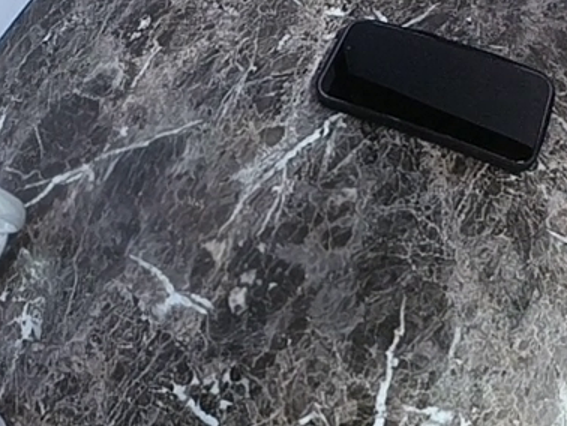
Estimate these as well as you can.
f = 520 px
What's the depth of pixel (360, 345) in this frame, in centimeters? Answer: 27.9
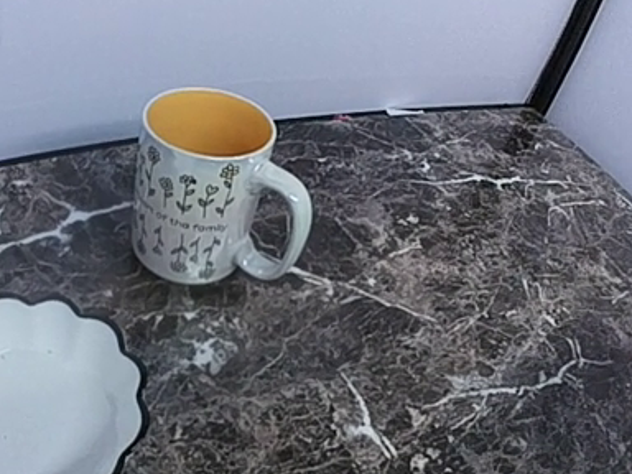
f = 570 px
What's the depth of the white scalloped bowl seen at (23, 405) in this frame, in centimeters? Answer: 28.7
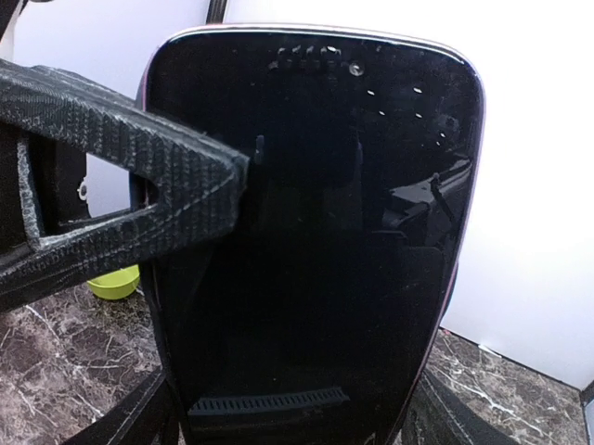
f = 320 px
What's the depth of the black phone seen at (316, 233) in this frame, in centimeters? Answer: 6.8
